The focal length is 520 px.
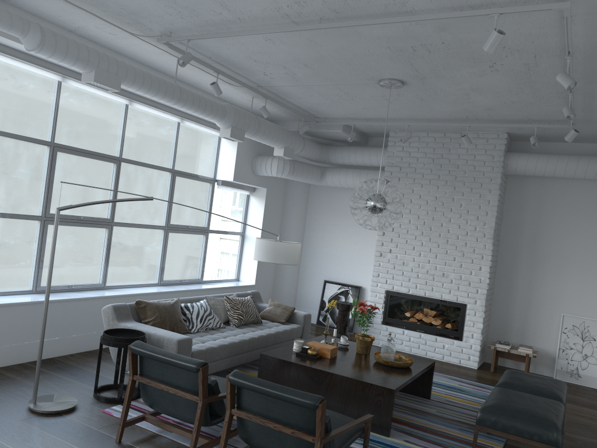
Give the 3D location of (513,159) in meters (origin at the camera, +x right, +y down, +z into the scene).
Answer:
(2.92, -0.87, 7.02)

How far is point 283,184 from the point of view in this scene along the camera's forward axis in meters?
8.83

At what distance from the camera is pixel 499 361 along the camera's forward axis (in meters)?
7.38

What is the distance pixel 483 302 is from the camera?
6983 mm

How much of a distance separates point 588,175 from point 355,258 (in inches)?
141

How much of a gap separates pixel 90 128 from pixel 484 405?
69.8 feet

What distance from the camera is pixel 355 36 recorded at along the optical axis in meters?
4.23

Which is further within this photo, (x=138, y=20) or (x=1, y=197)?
(x=1, y=197)

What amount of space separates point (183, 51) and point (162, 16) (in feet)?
2.31

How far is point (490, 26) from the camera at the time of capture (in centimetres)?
373

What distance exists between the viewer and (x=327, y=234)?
881cm

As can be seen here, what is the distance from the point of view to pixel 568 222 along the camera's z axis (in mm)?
7083

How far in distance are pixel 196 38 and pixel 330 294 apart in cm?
517

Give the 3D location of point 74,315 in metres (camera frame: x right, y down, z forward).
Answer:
(-2.35, 0.96, 5.42)

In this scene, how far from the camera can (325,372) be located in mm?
4497

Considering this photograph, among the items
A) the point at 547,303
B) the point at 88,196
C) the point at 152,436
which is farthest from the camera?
the point at 88,196

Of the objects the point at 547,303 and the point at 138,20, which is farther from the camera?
the point at 547,303

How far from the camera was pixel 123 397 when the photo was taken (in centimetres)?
439

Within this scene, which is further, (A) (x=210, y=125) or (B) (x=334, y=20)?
(A) (x=210, y=125)

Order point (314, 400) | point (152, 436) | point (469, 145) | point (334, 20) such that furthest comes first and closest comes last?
point (469, 145)
point (334, 20)
point (152, 436)
point (314, 400)

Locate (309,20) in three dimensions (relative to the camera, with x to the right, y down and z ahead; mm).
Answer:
(84, -1584, 4018)

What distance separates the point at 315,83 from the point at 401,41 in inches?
66.9

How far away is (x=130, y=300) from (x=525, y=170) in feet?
17.6
